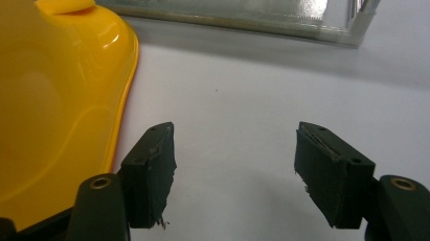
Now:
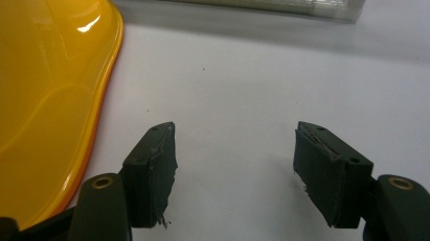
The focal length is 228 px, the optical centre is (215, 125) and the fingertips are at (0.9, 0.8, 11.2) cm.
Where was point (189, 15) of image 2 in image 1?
[201, 36]
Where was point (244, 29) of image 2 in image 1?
[253, 51]
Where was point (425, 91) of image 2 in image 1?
[424, 112]
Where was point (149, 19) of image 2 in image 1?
[162, 39]
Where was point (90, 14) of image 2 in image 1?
[108, 33]
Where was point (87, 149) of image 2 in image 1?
[111, 166]
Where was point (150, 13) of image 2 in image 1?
[163, 33]
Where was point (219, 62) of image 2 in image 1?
[230, 82]
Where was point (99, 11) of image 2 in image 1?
[117, 31]
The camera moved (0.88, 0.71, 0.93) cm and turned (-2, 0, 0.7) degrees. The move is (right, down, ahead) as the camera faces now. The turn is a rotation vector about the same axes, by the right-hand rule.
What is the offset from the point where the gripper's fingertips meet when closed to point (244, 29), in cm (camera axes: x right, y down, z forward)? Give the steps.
Same point in image 1: (253, 51)
Lens distortion: small
With the camera's turn undone = (253, 51) rotated by (2, 0, -0.7) degrees = (252, 42)
Disparity in y = 42 - 29 = 13 px
Pixels from centre = 42 - 125 = -83 px
Depth = (focal length * move down - pixels from centre * move ahead) / disparity = (228 * 0.71 - (-83) * 0.93) / 13 = (161.88 - (-77.19)) / 13 = 239.07 / 13 = 18.4 cm
Right of the camera = (x - centre x) * depth / focal length = (244 - 215) * 18.4 / 228 = 2.3 cm
Down from the camera = (y - centre y) * depth / focal length = (29 - 125) * 18.4 / 228 = -7.7 cm
From the fingertips = (right, down, depth) - fingertips = (2.3, -7.7, 18.4) - (0.9, 0.8, 11.2) = (1.4, -8.5, 7.2) cm
If I closed now, would that point be between the fingertips? no
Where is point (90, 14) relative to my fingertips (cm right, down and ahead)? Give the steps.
Same point in image 1: (108, 33)
Lens distortion: small
With the camera's turn undone = (108, 33) rotated by (2, 0, -0.7) degrees = (105, 25)
Disparity in x = 105 - 90 = 15 px
Pixels from centre = 105 - 215 = -110 px
Depth = (focal length * move right - pixels from centre * move ahead) / disparity = (228 * 0.88 - (-110) * 0.93) / 15 = (200.64 - (-102.3)) / 15 = 302.94 / 15 = 20.2 cm
Right of the camera ≈ -11.2 cm
Down from the camera ≈ -10.1 cm
From the fingertips = (right, down, depth) - fingertips = (-11.2, -10.1, 20.2) - (0.9, 0.8, 11.2) = (-12.1, -10.9, 9.0) cm
If I closed now, would that point be between the fingertips? no
